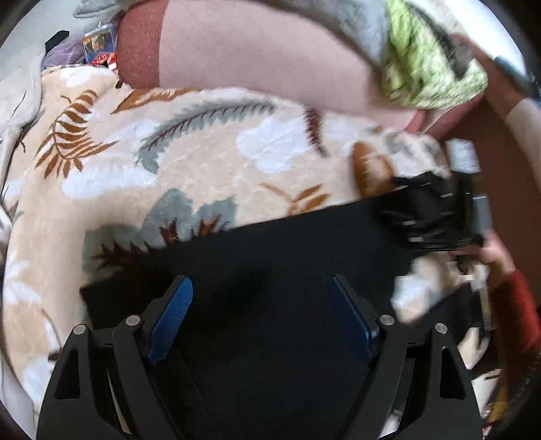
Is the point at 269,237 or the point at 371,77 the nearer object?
the point at 269,237

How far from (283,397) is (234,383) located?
4.4 centimetres

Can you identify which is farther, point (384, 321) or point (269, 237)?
point (269, 237)

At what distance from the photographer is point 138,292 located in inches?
5.10

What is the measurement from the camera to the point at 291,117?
0.976 feet

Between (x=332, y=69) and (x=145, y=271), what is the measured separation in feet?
1.412

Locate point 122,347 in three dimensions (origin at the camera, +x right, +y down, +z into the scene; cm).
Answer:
(-4.9, 4.5, 5.2)

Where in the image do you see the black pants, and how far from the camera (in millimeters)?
(277, 257), 178 millimeters

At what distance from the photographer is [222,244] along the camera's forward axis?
0.555 ft

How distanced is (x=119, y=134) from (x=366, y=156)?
37.4 cm

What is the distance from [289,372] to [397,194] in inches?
11.22

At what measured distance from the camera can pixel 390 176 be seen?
31.2 centimetres

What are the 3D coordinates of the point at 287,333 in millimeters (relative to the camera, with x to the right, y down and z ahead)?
(23, 91, 150)

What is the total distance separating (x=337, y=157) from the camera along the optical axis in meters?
0.282

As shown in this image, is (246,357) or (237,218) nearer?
(246,357)

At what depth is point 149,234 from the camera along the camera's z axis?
0.520 ft

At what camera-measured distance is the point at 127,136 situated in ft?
0.639

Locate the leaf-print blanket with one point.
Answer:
(203, 142)

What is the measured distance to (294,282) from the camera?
0.171m
